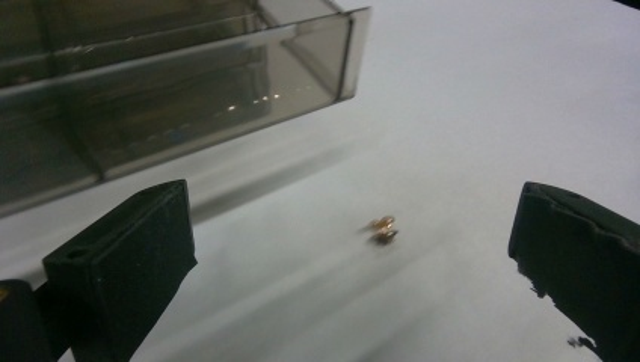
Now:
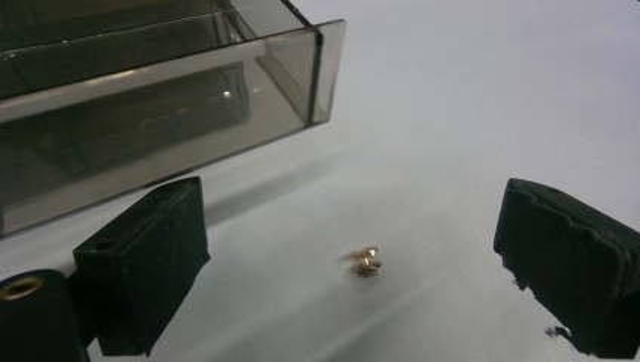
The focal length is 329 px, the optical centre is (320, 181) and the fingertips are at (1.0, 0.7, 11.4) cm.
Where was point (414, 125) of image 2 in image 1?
[421, 117]
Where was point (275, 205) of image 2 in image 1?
[297, 187]
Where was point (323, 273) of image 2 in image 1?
[345, 242]
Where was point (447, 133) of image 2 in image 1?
[452, 125]
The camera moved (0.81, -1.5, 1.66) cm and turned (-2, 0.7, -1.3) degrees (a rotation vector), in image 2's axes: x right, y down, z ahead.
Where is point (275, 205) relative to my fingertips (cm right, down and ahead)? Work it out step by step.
Match in image 1: (297, 187)
Lens distortion: small
Corrected for the turn = (297, 187) rotated by (2, -0.7, 1.3) degrees = (293, 175)
Parallax in y = 175 - 205 = -30 px
Pixels from centre = 175 - 181 = -6 px
Depth = (focal length · move down - pixels from centre · move ahead) / parallax = (329 · (-1.5) - (-6) · 1.66) / (-30) = (-493.5 - (-9.96)) / (-30) = -483.54 / (-30) = 16.1 cm
Right of the camera = (x - centre x) · depth / focal length = (275 - 320) · 16.1 / 329 = -2.2 cm
Down from the camera = (y - centre y) · depth / focal length = (205 - 181) · 16.1 / 329 = 1.2 cm
From the fingertips = (right, down, depth) - fingertips = (-2.2, 1.2, 16.1) - (1.0, 0.7, 11.4) = (-3.2, 0.5, 4.7) cm
If I closed now, would that point be between the fingertips? no
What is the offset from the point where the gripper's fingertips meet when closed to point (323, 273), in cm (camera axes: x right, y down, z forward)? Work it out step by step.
Match in image 1: (345, 242)
Lens distortion: small
Corrected for the turn = (345, 242) rotated by (2, -0.7, 1.3) degrees = (340, 231)
Parallax in y = 231 - 273 = -42 px
Pixels from centre = 231 - 181 = 50 px
Depth = (focal length · move down - pixels from centre · move ahead) / parallax = (329 · (-1.5) - 50 · 1.66) / (-42) = (-493.5 - 83) / (-42) = -576.5 / (-42) = 13.7 cm
Right of the camera = (x - centre x) · depth / focal length = (323 - 320) · 13.7 / 329 = 0.1 cm
Down from the camera = (y - centre y) · depth / focal length = (273 - 181) · 13.7 / 329 = 3.8 cm
From the fingertips = (right, down, depth) - fingertips = (0.1, 3.8, 13.7) - (1.0, 0.7, 11.4) = (-0.9, 3.1, 2.3) cm
If I closed now, would that point be between the fingertips? no
